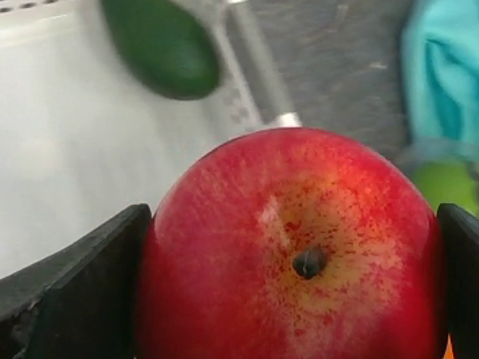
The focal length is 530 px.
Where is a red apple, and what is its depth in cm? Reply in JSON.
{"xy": [291, 325], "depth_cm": 10.2}
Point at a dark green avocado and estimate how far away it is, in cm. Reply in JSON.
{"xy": [163, 44], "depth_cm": 34.3}
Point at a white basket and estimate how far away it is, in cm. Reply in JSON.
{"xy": [12, 133], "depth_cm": 34.4}
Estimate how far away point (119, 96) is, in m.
0.377
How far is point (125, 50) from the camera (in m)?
0.346
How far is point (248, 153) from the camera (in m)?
0.123
